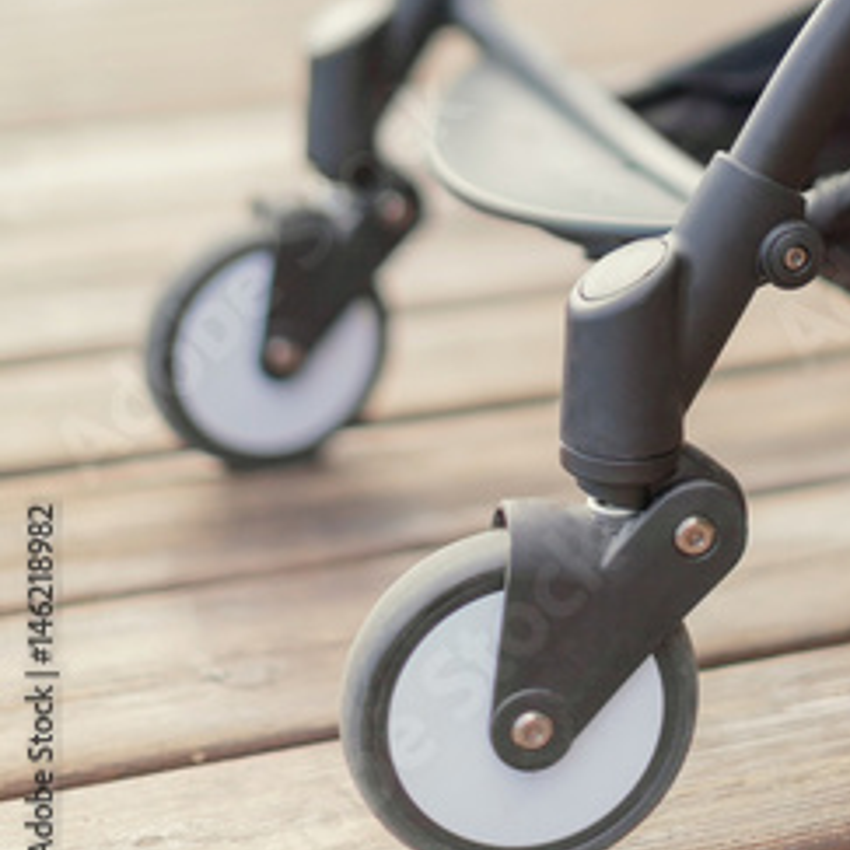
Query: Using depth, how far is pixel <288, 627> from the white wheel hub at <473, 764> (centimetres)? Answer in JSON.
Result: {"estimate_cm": 24}
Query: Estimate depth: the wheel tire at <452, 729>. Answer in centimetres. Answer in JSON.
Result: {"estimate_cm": 136}
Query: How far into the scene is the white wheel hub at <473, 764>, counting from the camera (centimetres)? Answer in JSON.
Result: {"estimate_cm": 137}
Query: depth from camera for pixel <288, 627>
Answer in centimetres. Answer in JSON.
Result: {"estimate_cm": 159}
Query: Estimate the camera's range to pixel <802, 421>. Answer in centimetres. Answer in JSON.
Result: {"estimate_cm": 180}
